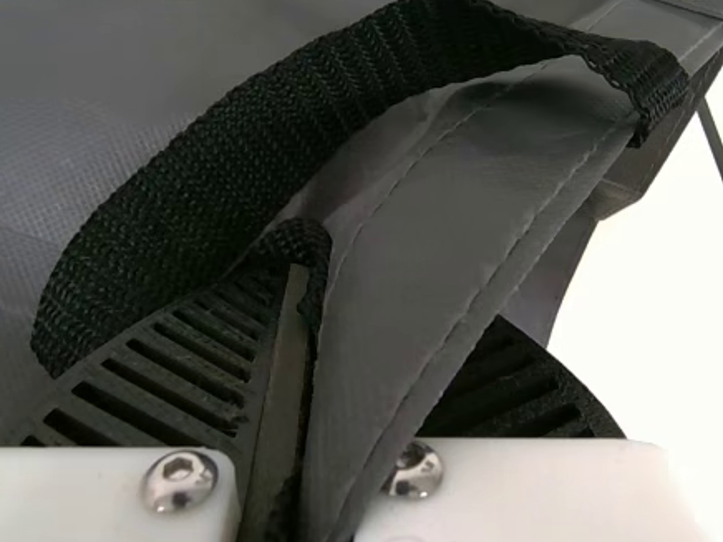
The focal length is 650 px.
How far is point (587, 358) located from point (690, 377)?
[a] 6.0in
[b] 10.6in
[c] 18.8in
[d] 3.4in
Answer: d
Tell me how far into the scene point (587, 358) sits, measured from the camera.
[a] 16.2in
[b] 61.9in
[c] 31.6in
Answer: a
What is the depth value of point (621, 367)?
[a] 81.6in
[b] 16.5in
[c] 47.9in
[d] 28.1in
Answer: b
If you stretched a string from point (693, 355) straight to point (670, 287), how long would it be?
[a] 3.6in
[b] 1.9in
Answer: b
What's the distance from my viewpoint to point (690, 377)?
[a] 36.7in
[b] 17.2in
Answer: b
depth of point (718, 363)
[a] 17.8in
[b] 30.1in
[c] 10.5in
[d] 6.2in
Answer: a
is point (667, 317) further away than 14in from cam
[a] Yes
[b] No
Answer: a
